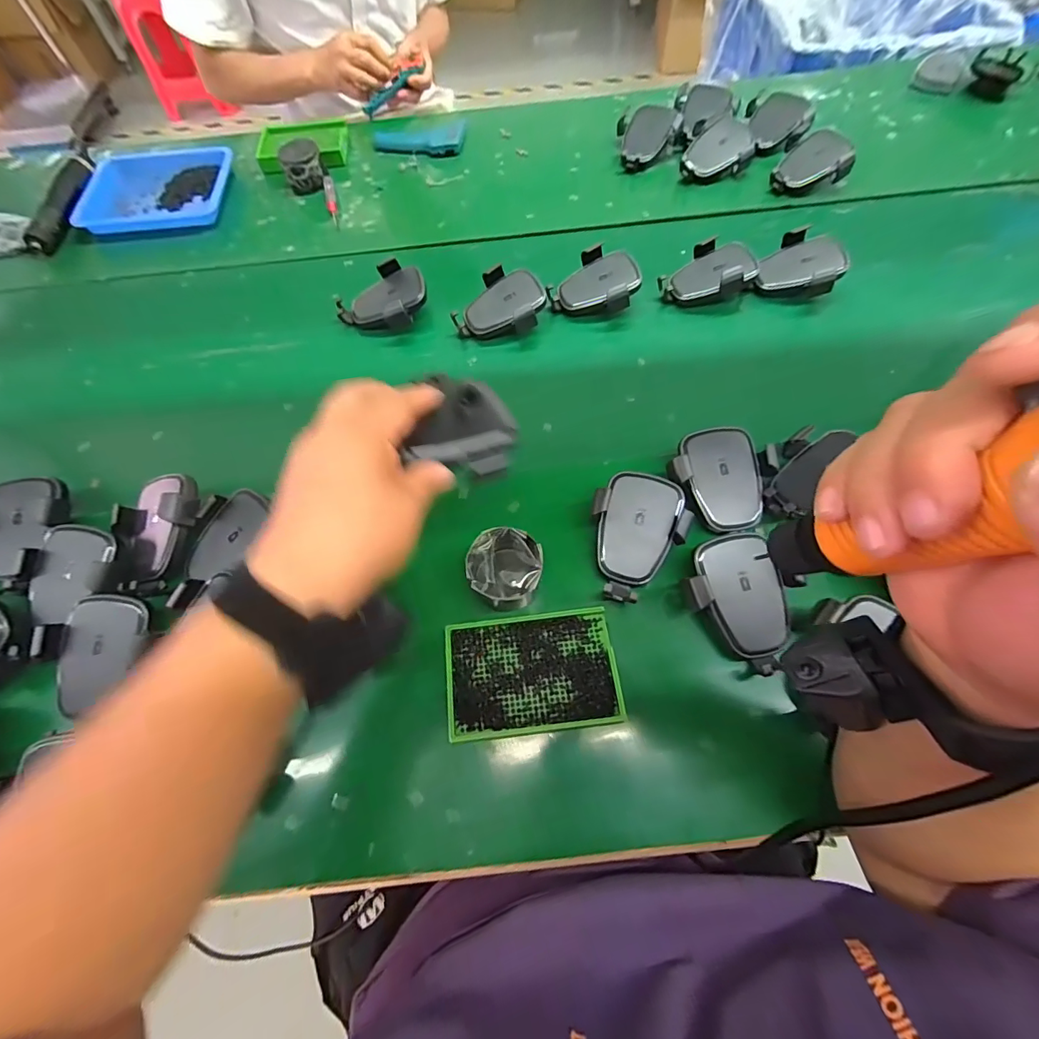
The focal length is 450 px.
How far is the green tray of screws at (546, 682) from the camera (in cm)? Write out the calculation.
Opposite edges: (447, 686), (616, 665)
True size ≈ 14.0 cm
Size in pixels = √((616 - 447)² + (686 - 665)²) = 170 px
Distance = focal length × true size / size in pixels = 450 × 14.0 / 170 = 37.1 cm
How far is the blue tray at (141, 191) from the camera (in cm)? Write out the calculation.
Opposite edges: (79, 198), (227, 185)
True size ≈ 24.0 cm
Size in pixels = √((227 - 79)² + (198 - 185)²) = 149 px
Distance = focal length × true size / size in pixels = 450 × 24.0 / 149 = 72.5 cm
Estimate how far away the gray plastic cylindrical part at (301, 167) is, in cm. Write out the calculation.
Opposite edges: (292, 139), (311, 194)
True size ≈ 9.2 cm
Size in pixels = √((311 - 292)² + (194 - 139)²) = 58 px
Distance = focal length × true size / size in pixels = 450 × 9.2 / 58 = 71.4 cm
